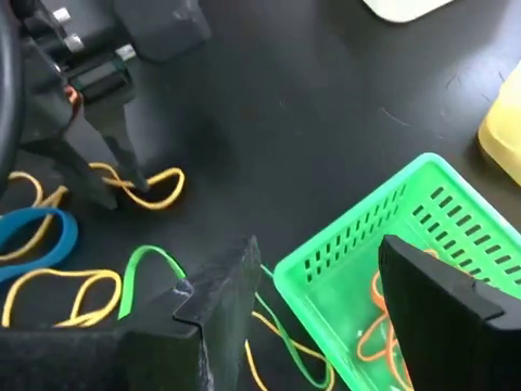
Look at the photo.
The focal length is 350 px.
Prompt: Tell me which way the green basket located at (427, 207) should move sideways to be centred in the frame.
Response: left

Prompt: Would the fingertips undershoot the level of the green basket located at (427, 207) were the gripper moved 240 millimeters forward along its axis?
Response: no

